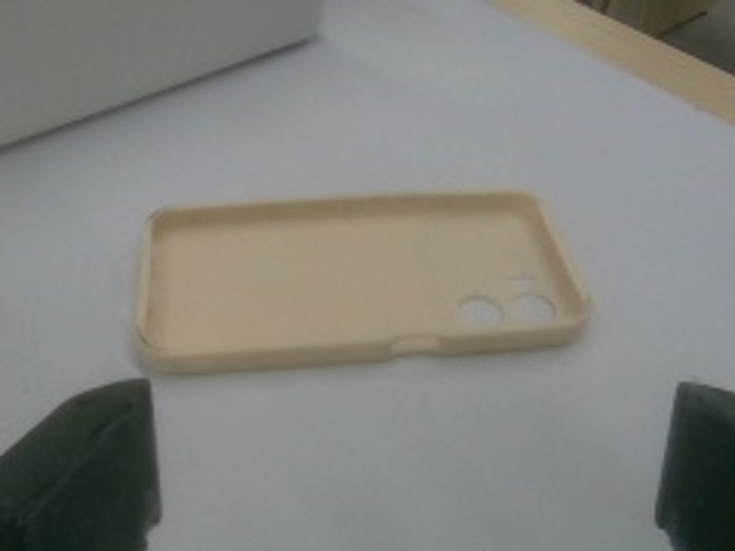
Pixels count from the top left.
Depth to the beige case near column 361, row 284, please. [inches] I'd say 10.4 in.
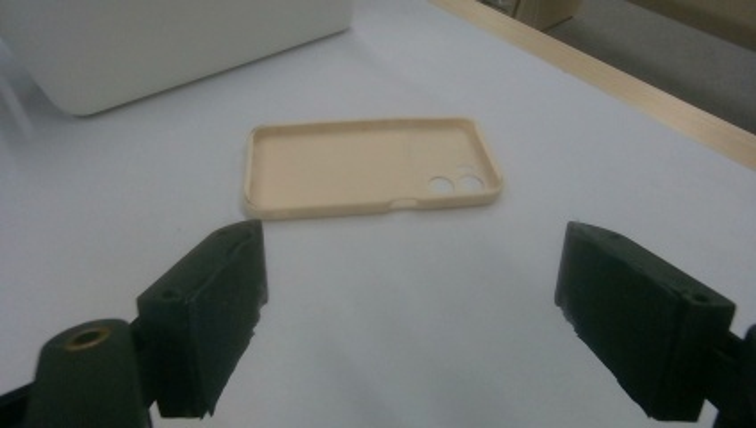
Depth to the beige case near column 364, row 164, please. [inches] I'd say 10.7 in.
